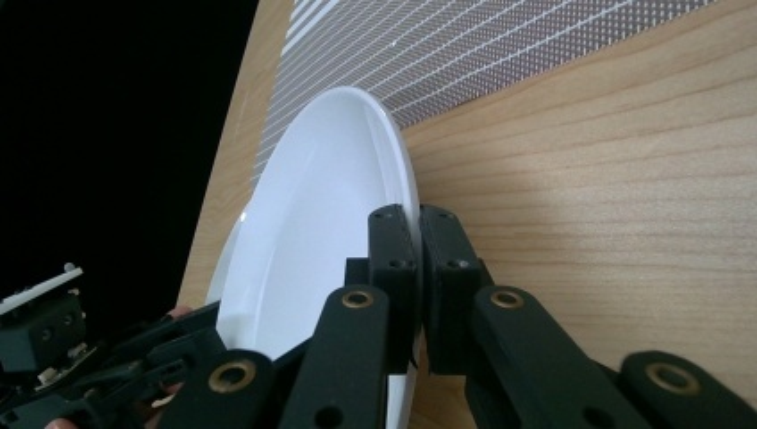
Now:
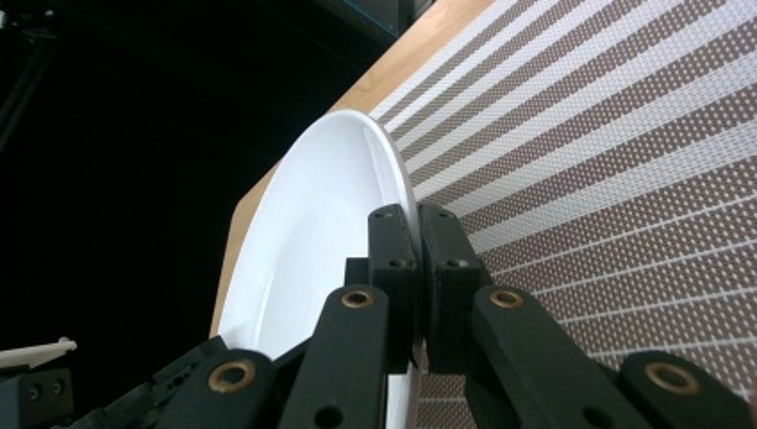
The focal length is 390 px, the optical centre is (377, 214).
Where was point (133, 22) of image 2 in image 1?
out of view
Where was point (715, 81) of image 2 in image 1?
out of view
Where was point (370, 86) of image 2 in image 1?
out of view
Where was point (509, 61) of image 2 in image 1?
out of view
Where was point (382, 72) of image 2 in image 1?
out of view
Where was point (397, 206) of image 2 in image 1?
moved
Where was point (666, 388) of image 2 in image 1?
on the gripper
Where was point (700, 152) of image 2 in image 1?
out of view
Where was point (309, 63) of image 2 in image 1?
out of view
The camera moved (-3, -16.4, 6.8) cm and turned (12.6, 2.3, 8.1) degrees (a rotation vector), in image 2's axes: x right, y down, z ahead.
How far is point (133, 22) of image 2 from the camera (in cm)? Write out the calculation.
Same point in image 1: out of view, so can't triangulate
Depth ≈ 107.8 cm
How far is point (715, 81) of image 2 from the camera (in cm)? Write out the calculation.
Same point in image 1: out of view, so can't triangulate
Depth ≈ 12.8 cm
